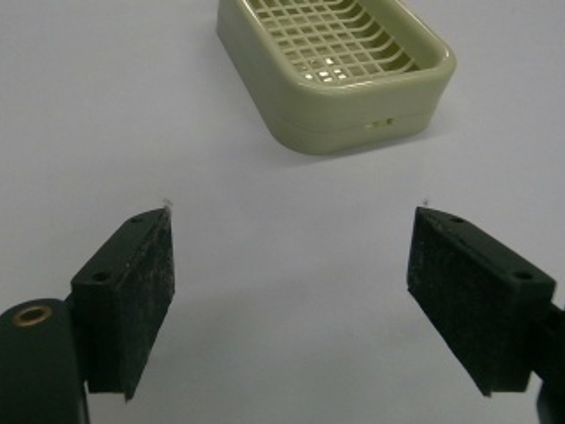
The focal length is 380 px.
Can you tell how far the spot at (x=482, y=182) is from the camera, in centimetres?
I'd say 18.1 cm.

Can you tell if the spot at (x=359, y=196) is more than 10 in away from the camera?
no

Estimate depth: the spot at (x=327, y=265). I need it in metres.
Approximately 0.144 m.

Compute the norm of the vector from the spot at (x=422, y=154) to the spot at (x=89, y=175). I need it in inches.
I get 5.9 in.

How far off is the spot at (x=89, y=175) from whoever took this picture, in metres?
0.152 m, roughly.

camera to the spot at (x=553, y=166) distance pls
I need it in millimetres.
Estimated at 194 mm.

